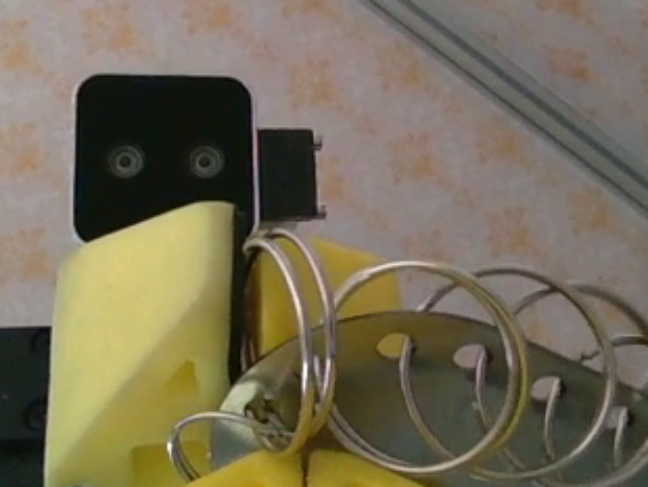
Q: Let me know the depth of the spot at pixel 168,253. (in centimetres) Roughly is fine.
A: 11 cm
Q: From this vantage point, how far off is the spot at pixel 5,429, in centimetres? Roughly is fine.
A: 16 cm
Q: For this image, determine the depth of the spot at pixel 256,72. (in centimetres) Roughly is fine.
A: 77 cm
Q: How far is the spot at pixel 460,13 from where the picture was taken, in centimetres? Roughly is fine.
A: 77 cm
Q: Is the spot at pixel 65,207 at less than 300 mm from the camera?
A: no
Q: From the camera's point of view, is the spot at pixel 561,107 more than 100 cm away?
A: no
